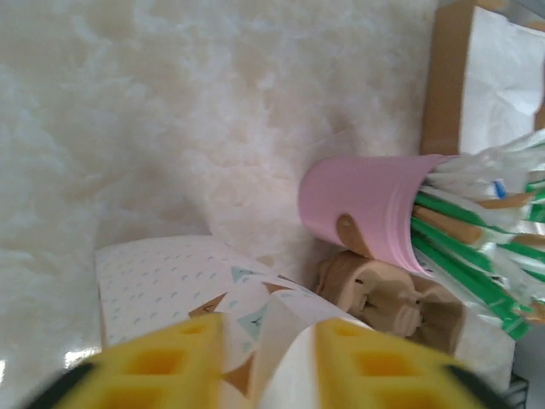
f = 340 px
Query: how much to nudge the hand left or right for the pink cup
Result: Right 3.5 inches.
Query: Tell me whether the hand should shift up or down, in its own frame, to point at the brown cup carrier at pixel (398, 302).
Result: Down.
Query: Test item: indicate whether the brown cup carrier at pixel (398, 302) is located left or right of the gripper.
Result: Right.
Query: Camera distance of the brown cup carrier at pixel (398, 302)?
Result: Approximately 14.9 inches.
